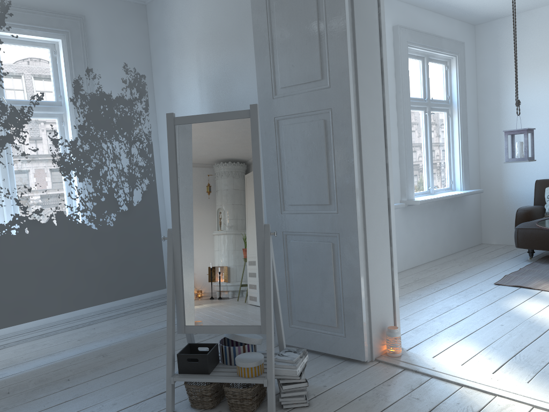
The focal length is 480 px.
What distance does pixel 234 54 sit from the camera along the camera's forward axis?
3.45 m

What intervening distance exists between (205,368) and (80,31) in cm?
298

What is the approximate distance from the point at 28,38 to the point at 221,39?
153cm

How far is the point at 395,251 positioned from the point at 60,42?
3.08 m

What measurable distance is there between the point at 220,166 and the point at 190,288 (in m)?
0.65

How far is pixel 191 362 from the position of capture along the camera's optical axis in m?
2.37

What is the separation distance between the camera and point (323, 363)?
2.82 metres

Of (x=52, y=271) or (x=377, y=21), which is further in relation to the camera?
(x=52, y=271)

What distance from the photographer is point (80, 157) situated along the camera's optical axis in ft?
11.2

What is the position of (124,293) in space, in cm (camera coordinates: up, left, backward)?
(-60, 115, -364)

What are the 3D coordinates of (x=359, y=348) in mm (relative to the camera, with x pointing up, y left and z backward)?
(-778, -495, -2768)

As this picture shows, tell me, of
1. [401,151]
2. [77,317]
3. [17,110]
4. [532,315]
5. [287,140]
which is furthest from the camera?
[401,151]

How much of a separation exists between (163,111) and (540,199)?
14.1ft

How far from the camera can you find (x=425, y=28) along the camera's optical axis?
527 cm

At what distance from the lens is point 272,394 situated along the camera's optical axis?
224cm

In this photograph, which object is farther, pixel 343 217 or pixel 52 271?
pixel 52 271

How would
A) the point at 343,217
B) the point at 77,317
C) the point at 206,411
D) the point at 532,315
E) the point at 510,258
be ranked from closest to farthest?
the point at 206,411 < the point at 343,217 < the point at 532,315 < the point at 77,317 < the point at 510,258

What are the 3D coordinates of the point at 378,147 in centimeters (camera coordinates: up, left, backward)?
(40, -62, -280)

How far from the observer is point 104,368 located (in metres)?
3.00

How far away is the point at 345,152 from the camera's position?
8.78ft

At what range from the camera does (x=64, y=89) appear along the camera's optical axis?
12.7 feet

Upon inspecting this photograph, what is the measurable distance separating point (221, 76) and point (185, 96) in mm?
515

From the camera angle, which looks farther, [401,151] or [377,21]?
[401,151]
